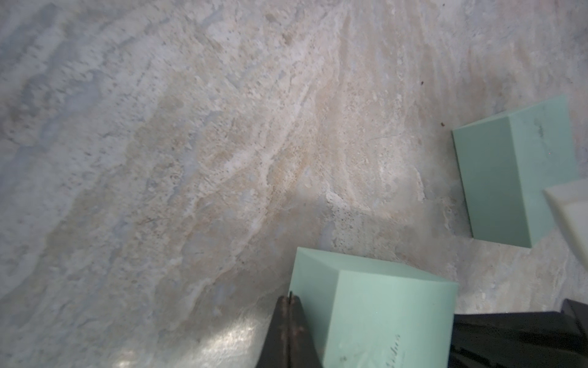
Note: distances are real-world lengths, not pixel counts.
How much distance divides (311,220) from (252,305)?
0.055 metres

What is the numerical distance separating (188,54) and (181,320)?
0.124m

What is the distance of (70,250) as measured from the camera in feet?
0.285

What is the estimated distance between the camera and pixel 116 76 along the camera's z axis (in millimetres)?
94

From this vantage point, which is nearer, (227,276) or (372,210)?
(227,276)

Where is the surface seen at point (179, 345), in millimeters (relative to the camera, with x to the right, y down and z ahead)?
(-53, 72, 100)

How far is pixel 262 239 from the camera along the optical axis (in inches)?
4.56

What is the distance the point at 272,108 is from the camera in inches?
4.70

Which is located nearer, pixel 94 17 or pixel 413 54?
pixel 94 17

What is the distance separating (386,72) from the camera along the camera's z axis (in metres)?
0.150

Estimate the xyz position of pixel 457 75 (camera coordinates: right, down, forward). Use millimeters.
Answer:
(146, -91, 179)

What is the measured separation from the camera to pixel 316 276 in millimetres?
95

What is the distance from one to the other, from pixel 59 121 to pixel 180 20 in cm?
6.9

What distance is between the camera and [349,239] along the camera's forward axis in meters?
0.136

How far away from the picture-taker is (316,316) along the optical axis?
0.290ft

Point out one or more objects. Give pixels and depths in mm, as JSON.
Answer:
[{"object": "table", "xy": [191, 159], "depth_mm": 104}]

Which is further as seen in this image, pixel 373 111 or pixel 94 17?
pixel 373 111
